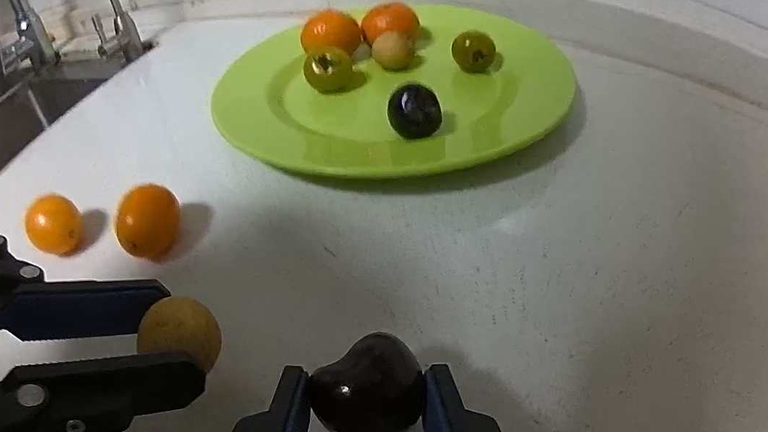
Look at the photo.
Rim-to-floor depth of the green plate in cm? 1.6
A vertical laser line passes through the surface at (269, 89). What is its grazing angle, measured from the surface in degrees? 67
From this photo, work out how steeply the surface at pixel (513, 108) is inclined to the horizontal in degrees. 18
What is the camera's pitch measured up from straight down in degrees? 45
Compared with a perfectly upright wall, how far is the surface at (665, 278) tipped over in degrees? 90
